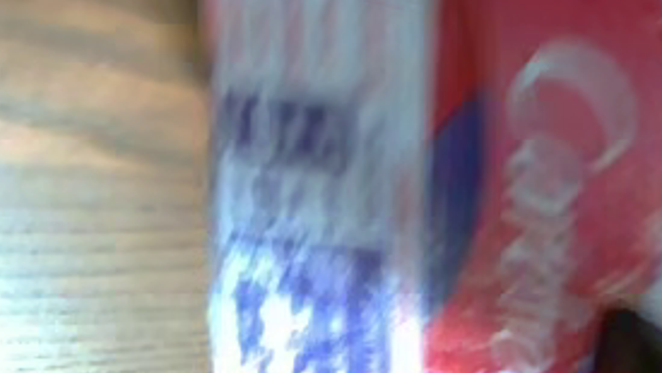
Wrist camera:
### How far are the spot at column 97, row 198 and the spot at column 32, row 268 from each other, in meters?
0.022 m

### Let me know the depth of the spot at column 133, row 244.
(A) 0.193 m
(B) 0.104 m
(A) 0.193 m

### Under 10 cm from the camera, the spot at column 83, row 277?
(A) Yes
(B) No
(B) No

